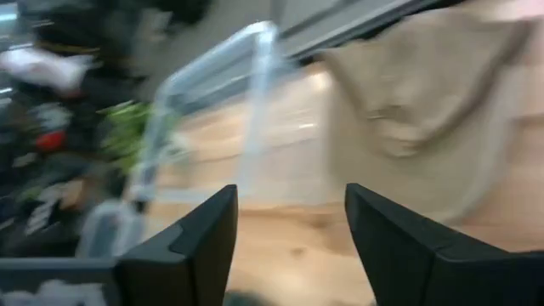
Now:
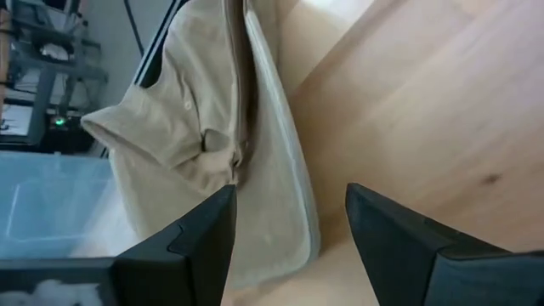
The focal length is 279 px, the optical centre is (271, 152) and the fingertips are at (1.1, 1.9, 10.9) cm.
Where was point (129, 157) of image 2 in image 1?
[339, 95]
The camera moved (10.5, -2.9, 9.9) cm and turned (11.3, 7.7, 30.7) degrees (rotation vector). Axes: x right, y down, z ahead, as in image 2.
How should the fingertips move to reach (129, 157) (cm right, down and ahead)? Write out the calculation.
In image 1: (339, 95)
Lens distortion: small
With the camera's turn undone = (339, 95) rotated by (-11.3, -7.7, -30.7) degrees = (278, 133)
Disparity in x = 278 - 129 = 149 px
Pixels from centre = 278 - 271 = 7 px
Depth = (focal length × move right - pixels from centre × move ahead) / disparity = (279 × 10.5 - 7 × 9.9) / 149 = (2929.5 - 69.3) / 149 = 2860.2 / 149 = 19.2 cm
Right of the camera = (x - centre x) × depth / focal length = (129 - 271) × 19.2 / 279 = -9.8 cm
Down from the camera = (y - centre y) × depth / focal length = (157 - 152) × 19.2 / 279 = 0.3 cm
From the fingertips = (right, down, depth) - fingertips = (-9.8, 0.3, 19.2) - (1.1, 1.9, 10.9) = (-10.9, -1.6, 8.3) cm
Between the fingers? no
